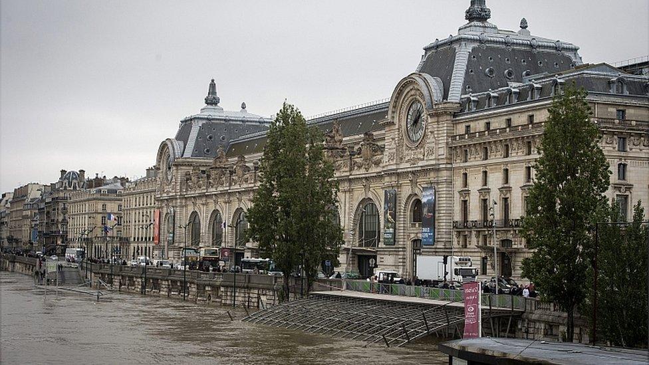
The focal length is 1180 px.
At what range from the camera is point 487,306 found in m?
69.2

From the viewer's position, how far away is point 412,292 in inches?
3093

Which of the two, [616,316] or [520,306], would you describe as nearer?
[616,316]

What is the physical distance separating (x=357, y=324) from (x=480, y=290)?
16.7 meters

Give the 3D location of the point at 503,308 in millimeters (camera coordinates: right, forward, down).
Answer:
(10391, 68375, 7287)

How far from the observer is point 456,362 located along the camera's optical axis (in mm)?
38344

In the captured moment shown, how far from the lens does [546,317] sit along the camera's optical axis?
65.4 metres

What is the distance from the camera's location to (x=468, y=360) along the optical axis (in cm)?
3744

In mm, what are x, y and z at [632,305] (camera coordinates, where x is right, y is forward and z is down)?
(14465, 55344, 5773)

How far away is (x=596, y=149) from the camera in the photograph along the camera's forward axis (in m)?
64.7

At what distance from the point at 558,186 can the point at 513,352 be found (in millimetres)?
29020

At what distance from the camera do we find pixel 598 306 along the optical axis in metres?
56.6

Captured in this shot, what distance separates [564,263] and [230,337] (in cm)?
2439

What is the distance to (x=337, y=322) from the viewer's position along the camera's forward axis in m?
75.2

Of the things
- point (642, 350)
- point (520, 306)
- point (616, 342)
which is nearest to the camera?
point (642, 350)

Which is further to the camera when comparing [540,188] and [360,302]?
[360,302]

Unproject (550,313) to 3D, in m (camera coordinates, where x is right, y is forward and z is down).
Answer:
(12.54, 65.31, 7.26)

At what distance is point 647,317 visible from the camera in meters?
55.6

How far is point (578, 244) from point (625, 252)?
19.3 feet

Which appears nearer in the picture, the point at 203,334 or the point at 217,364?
the point at 217,364

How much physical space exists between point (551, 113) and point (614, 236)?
9.79 m

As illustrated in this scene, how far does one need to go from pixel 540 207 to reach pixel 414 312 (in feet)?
33.5

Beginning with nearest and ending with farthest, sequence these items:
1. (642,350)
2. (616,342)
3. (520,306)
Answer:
(642,350) → (616,342) → (520,306)
